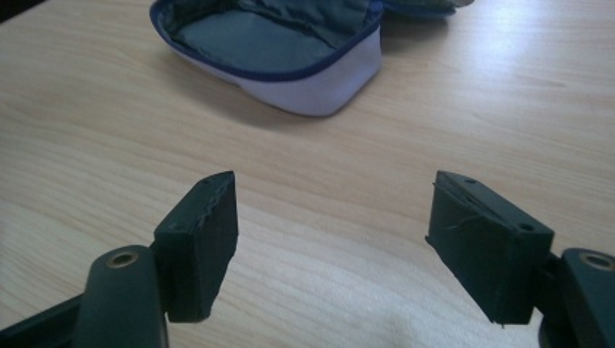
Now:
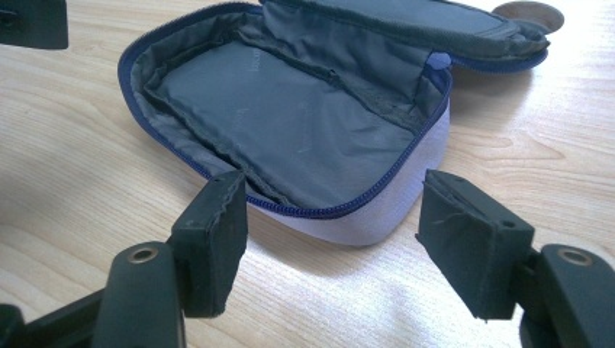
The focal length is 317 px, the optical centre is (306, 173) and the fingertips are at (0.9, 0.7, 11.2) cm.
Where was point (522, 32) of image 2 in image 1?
out of view
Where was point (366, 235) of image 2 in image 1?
[321, 103]
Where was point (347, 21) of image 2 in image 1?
out of view
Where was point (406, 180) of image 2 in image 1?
[348, 70]
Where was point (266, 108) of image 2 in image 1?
[257, 47]
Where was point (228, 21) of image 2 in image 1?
out of view
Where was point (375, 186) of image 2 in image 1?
[323, 60]
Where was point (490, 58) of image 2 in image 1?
[409, 2]
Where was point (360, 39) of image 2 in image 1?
[327, 1]
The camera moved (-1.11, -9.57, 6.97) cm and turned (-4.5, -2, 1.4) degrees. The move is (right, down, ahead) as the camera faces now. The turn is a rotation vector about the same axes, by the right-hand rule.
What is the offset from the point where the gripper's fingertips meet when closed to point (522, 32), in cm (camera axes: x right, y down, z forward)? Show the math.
Same point in image 1: out of view, so can't triangulate
Estimated depth ≈ 20.6 cm
Right of the camera ≈ 14.2 cm
Down from the camera ≈ -9.3 cm
From the fingertips = (right, down, depth) − fingertips = (14.2, -9.3, 20.6) − (0.9, 0.7, 11.2) = (13.3, -10.0, 9.4) cm
Between the fingers? no
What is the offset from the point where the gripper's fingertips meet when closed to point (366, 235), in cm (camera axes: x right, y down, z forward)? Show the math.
Same point in image 1: (321, 103)
Lens distortion: small
Corrected for the turn = (321, 103) rotated by (4.5, 2, -1.4) degrees = (330, 76)
Parallax in y = 76 − 235 = -159 px
Pixels from centre = 76 − 173 = -97 px
Depth = (focal length × move down − pixels from centre × move ahead) ÷ parallax = (317 × (-9.57) − (-97) × 6.97) ÷ (-159) = (-3033.69 − (-676.09)) ÷ (-159) = -2357.6 ÷ (-159) = 14.8 cm
Right of the camera = (x − centre x) × depth ÷ focal length = (366 − 306) × 14.8 ÷ 317 = 2.8 cm
Down from the camera = (y − centre y) × depth ÷ focal length = (235 − 173) × 14.8 ÷ 317 = 2.9 cm
From the fingertips = (right, down, depth) − fingertips = (2.8, 2.9, 14.8) − (0.9, 0.7, 11.2) = (1.9, 2.2, 3.6) cm
Between the fingers? no
